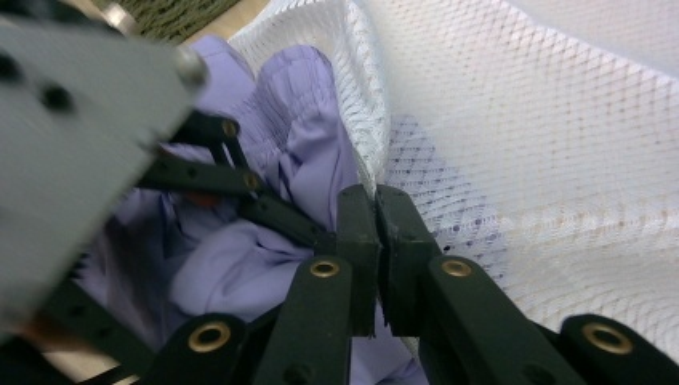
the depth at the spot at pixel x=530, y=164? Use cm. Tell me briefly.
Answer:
Close to 18.9 cm.
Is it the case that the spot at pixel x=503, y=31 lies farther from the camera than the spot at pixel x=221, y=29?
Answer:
nope
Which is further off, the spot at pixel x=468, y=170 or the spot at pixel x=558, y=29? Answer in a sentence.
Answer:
The spot at pixel x=558, y=29 is the more distant one.
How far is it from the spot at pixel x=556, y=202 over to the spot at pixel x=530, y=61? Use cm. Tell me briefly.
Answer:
~9.6 cm
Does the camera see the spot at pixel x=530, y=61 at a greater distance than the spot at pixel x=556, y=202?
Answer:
yep
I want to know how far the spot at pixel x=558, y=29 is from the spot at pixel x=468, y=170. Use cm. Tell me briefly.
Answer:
Estimated: 12.3 cm.
